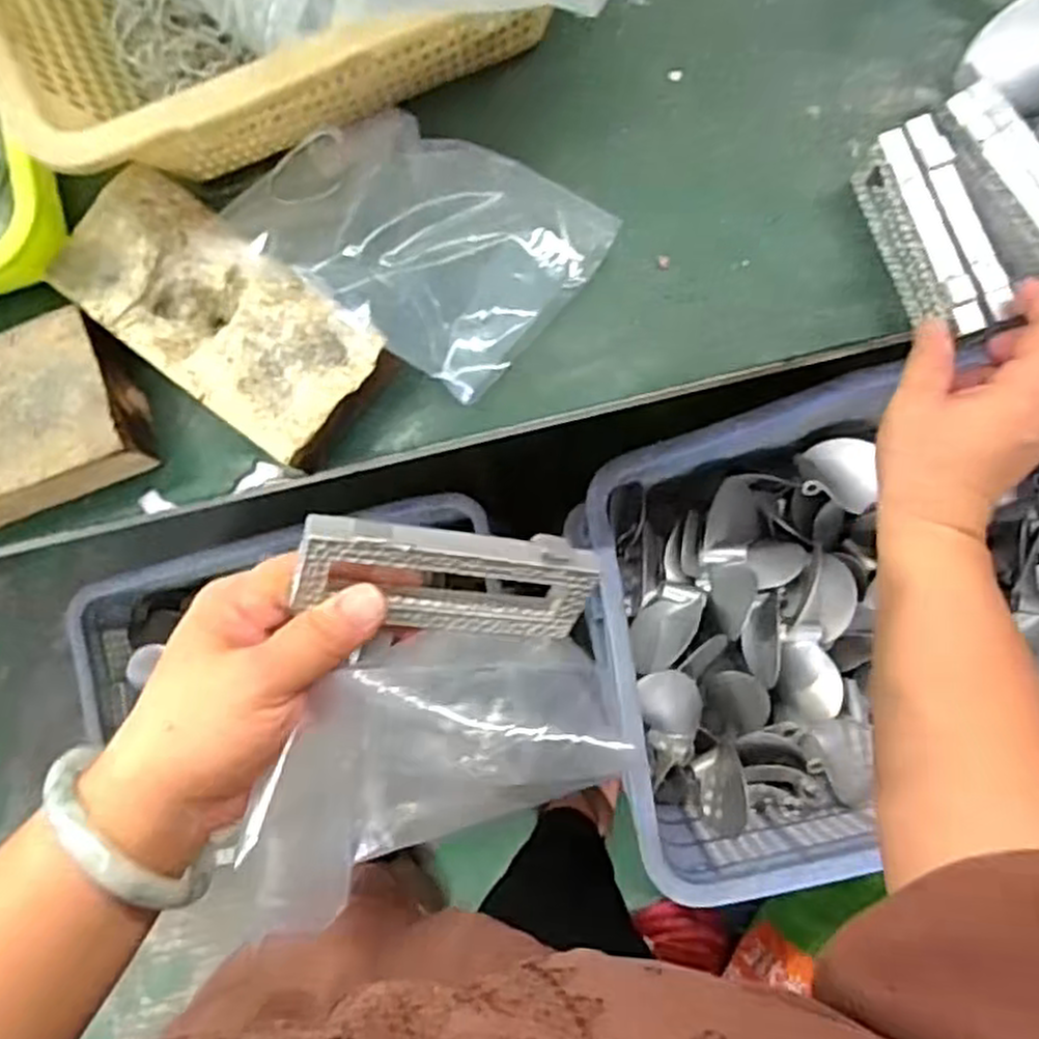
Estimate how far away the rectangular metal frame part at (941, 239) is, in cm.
40.8
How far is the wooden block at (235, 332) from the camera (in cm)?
44.3
